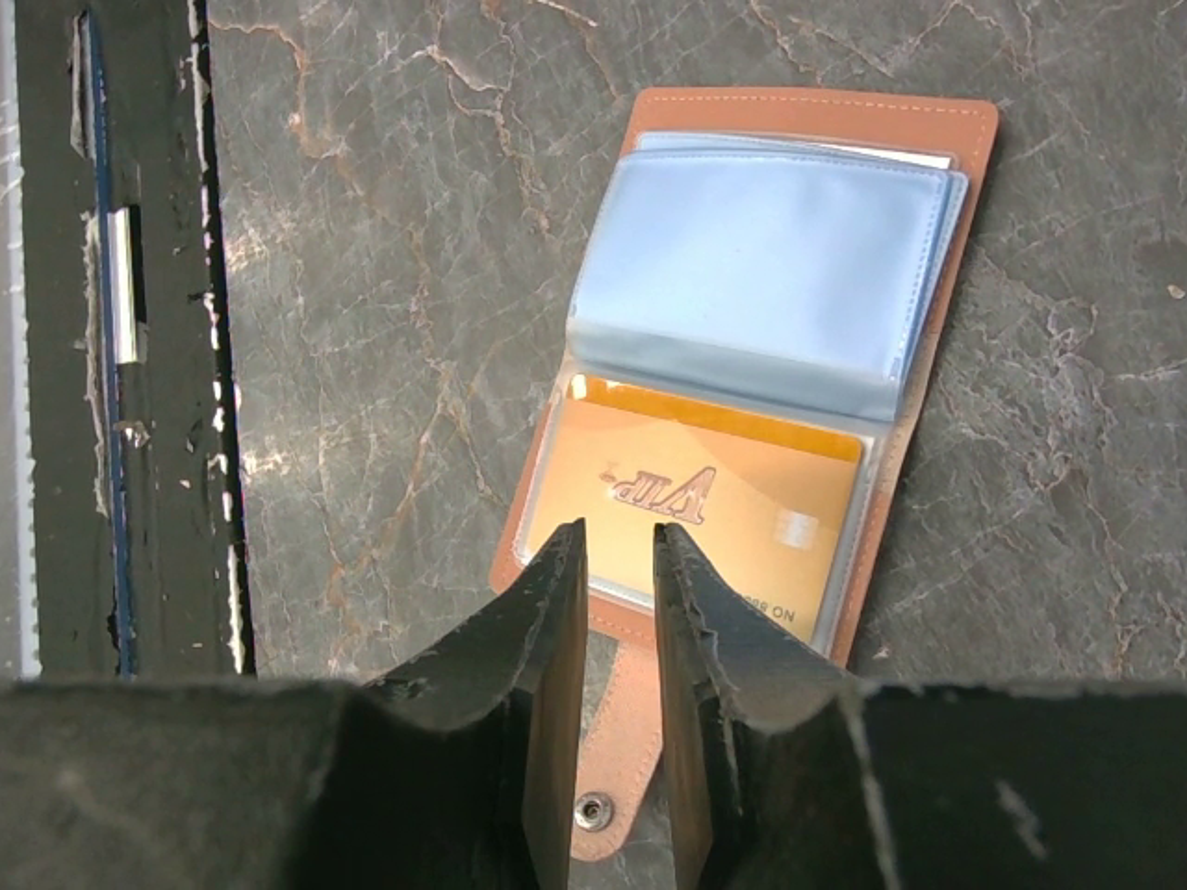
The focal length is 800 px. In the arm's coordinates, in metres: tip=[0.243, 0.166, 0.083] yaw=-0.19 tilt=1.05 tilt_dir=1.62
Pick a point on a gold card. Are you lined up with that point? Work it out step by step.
Gold card: pixel (655, 458)
Going straight down, the gripper lands at: (728, 538)
Error right in the picture ≈ -0.016 m
Error up in the picture ≈ 0.021 m
Picture right, in the arm's axes = (cos(yaw), sin(yaw)) = (cos(-0.19), sin(-0.19)) = (0.982, -0.189)
Picture up, in the arm's axes = (-sin(yaw), cos(yaw)) = (0.189, 0.982)
Move = error right × picture right + error up × picture up = -0.016 × (0.982, -0.189) + 0.021 × (0.189, 0.982) = (-0.012, 0.024) m
Target = tip + move = (0.243, 0.166) + (-0.012, 0.024) = (0.231, 0.190) m
Distance to move = √((-0.012)² + 0.024²) = 0.027 m
Lined up (within 0.02 m)? 0.027 ≥ 0.02, so no
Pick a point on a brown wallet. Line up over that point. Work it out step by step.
Brown wallet: pixel (829, 115)
Going straight down, the gripper lands at: (728, 538)
Error right in the picture ≈ 0.033 m
Error up in the picture ≈ 0.111 m
Picture right, in the arm's axes = (cos(yaw), sin(yaw)) = (cos(-0.19), sin(-0.19)) = (0.982, -0.189)
Picture up, in the arm's axes = (-sin(yaw), cos(yaw)) = (0.189, 0.982)
Move = error right × picture right + error up × picture up = 0.033 × (0.982, -0.189) + 0.111 × (0.189, 0.982) = (0.053, 0.103) m
Target = tip + move = (0.243, 0.166) + (0.053, 0.103) = (0.296, 0.269) m
Distance to move = √(0.053² + 0.103²) = 0.116 m
Lined up before moving (within 0.02 m)? 0.116 ≥ 0.02, so no
